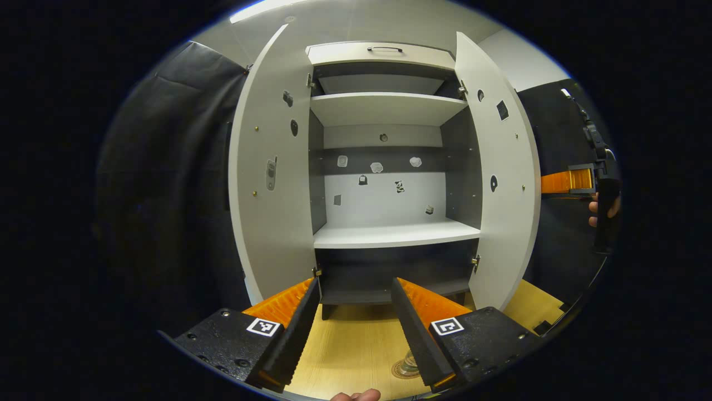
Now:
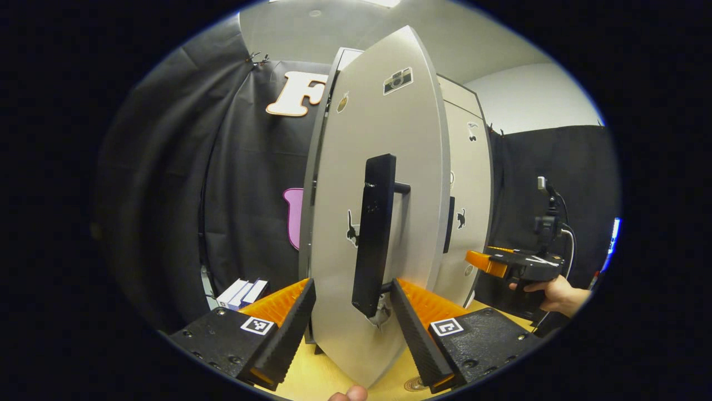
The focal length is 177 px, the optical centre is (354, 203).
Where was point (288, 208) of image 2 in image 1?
hidden
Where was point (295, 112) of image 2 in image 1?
hidden
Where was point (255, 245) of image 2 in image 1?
hidden
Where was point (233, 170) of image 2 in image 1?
hidden
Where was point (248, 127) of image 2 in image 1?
hidden
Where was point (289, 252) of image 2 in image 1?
hidden
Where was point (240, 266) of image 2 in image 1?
hidden
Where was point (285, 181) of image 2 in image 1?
hidden
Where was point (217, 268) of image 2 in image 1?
hidden
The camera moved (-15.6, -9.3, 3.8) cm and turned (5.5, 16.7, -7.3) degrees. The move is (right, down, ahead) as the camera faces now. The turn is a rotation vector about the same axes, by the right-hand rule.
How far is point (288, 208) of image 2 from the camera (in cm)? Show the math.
Same point in image 1: hidden, so can't triangulate
Depth by eye ~ 64.3 cm
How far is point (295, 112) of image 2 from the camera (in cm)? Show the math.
Same point in image 1: hidden, so can't triangulate
Depth by eye ~ 62.3 cm
